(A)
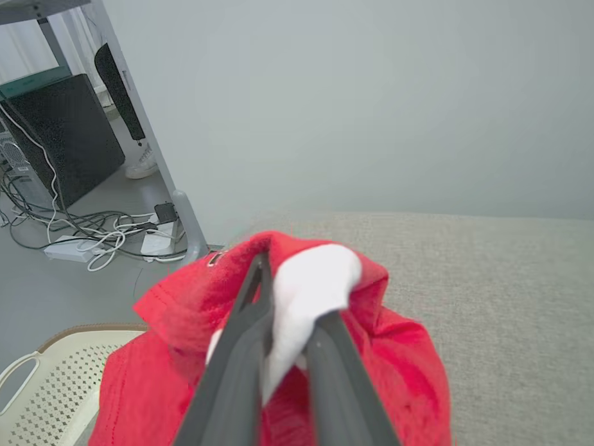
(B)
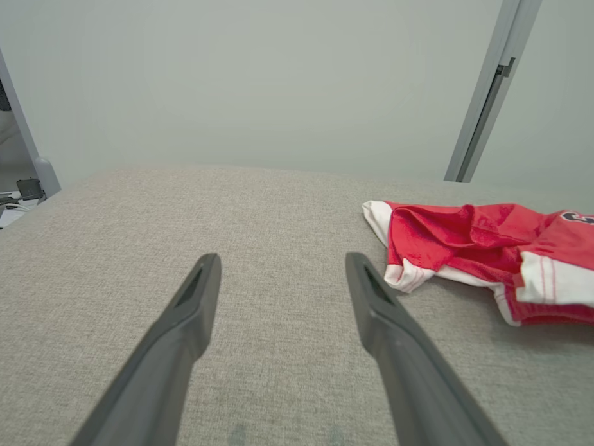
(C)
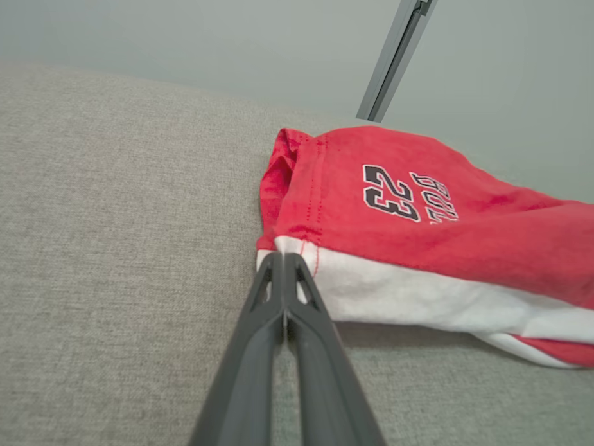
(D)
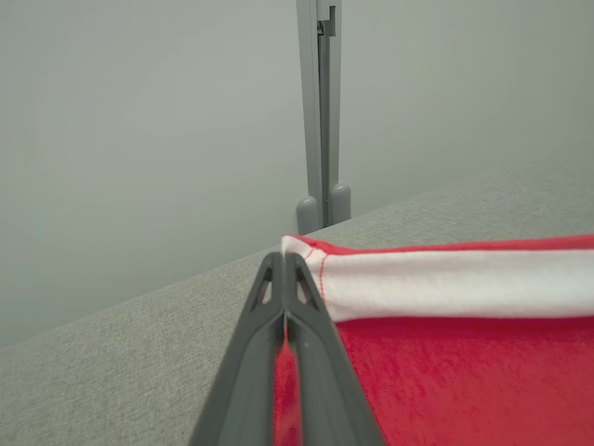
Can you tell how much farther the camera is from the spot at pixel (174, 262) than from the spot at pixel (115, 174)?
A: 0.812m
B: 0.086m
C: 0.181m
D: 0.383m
B
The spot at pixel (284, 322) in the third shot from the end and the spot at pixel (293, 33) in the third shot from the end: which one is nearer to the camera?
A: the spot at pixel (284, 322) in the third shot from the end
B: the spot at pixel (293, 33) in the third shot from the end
A
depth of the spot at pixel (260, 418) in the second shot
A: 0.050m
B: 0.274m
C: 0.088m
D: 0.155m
D
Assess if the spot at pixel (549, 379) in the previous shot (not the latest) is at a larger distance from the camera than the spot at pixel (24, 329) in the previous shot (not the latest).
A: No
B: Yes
B
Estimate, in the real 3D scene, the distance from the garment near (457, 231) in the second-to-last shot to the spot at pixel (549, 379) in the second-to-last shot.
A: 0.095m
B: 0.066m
A
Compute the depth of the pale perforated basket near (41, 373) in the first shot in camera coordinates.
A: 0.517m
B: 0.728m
A
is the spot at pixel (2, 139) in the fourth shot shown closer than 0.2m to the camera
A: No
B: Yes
A
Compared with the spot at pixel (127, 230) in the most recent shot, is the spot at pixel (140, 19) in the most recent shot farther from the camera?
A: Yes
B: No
B
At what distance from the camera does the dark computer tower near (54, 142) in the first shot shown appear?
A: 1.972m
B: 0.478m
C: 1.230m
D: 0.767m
C
